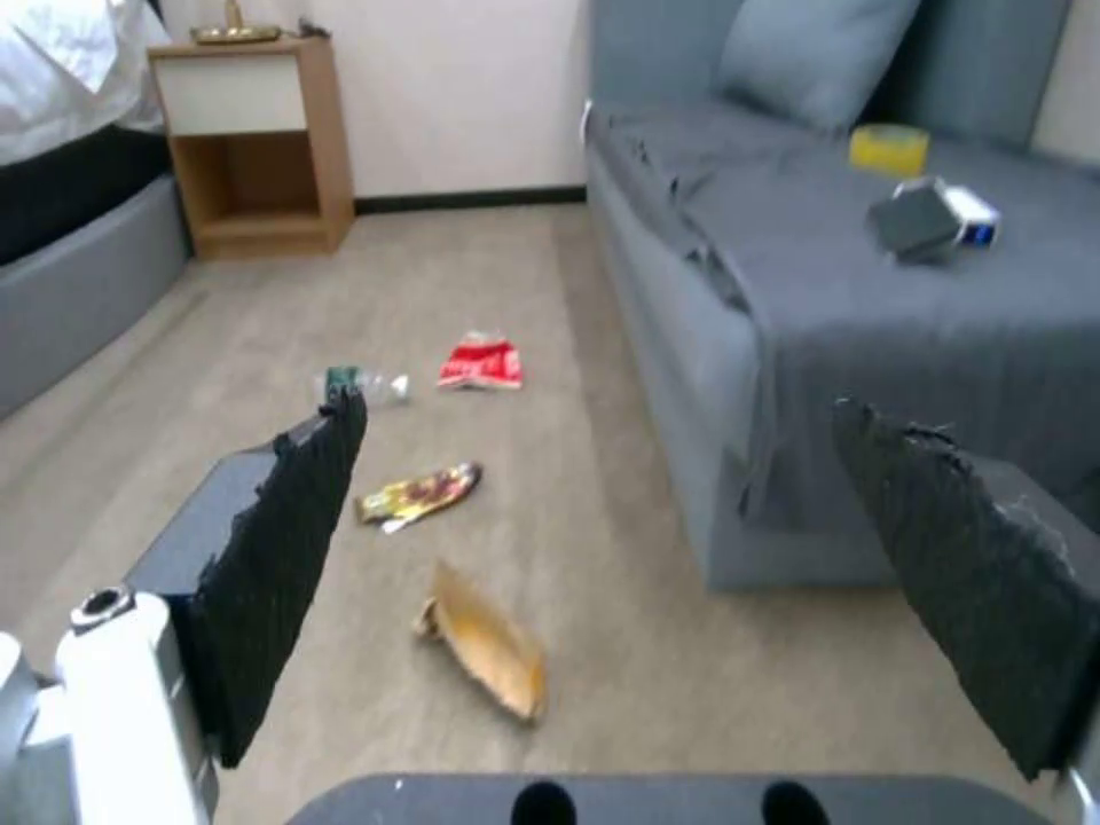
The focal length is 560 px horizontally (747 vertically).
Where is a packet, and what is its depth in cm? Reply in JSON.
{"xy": [482, 363], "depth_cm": 113.8}
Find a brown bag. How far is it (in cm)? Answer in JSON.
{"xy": [482, 654], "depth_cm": 65.1}
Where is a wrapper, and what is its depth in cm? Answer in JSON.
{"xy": [417, 496], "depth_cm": 87.7}
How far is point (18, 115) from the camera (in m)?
1.097
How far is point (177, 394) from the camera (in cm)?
112.5
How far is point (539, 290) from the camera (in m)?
1.470
